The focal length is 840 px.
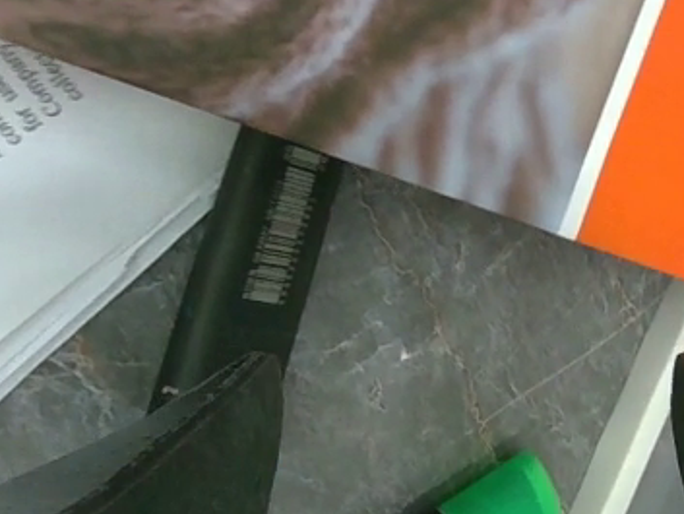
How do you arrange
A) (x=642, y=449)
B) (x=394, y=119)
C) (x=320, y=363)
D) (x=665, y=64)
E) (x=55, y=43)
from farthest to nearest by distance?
(x=642, y=449) > (x=320, y=363) > (x=665, y=64) > (x=394, y=119) > (x=55, y=43)

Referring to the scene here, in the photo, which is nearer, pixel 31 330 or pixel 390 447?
pixel 31 330

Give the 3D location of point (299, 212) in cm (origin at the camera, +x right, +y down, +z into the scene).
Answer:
(-0.8, -0.9, 17.6)

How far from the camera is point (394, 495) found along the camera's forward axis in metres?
0.23

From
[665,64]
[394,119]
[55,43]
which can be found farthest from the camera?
[665,64]

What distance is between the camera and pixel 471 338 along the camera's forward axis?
226 mm

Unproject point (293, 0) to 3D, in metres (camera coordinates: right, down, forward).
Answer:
(-0.006, -0.035, 0.120)

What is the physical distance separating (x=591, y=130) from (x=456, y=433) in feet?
0.37

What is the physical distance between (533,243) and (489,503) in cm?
7.3

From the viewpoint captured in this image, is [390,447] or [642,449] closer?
[390,447]

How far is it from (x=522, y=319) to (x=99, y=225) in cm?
11.8

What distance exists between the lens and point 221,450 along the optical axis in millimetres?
119

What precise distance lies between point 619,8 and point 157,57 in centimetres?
8.1

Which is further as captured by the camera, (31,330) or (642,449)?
(642,449)

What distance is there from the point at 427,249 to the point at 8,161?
9.7 cm

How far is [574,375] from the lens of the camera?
0.817ft

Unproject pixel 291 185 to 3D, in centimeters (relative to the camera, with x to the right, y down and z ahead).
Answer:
(-0.9, -1.4, 17.4)

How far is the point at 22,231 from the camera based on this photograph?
0.16 meters

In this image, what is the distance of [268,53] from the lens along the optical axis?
0.395 feet

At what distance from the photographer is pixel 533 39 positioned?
138mm

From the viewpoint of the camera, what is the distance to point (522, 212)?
147mm

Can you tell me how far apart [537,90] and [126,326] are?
98 mm

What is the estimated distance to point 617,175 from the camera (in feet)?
0.51
